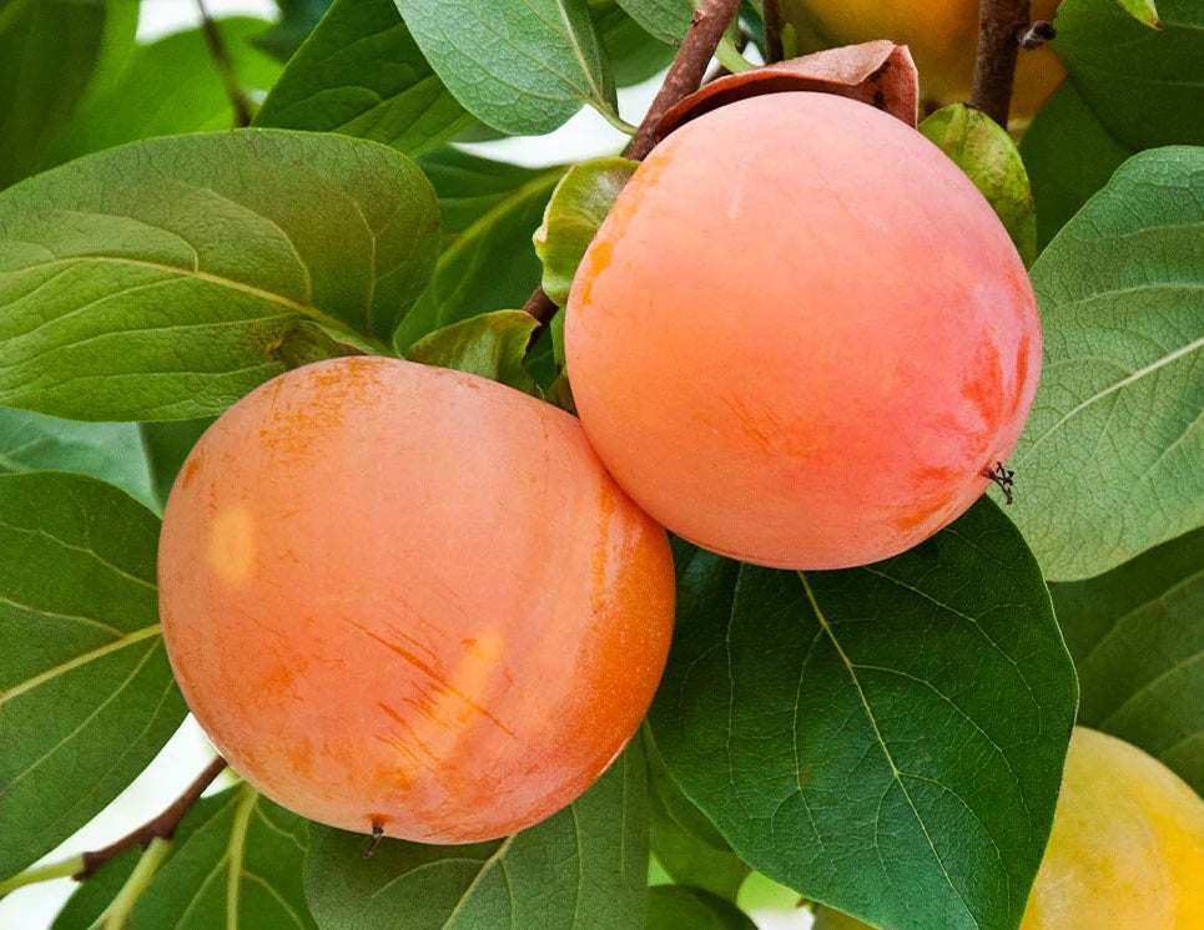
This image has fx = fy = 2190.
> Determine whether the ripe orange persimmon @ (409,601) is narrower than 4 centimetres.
no
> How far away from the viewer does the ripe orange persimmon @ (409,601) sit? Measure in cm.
roughly 30.2 centimetres
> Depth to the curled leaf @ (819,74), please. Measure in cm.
roughly 32.2 centimetres
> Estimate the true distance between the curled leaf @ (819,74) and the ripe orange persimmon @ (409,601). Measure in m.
roughly 0.098 metres
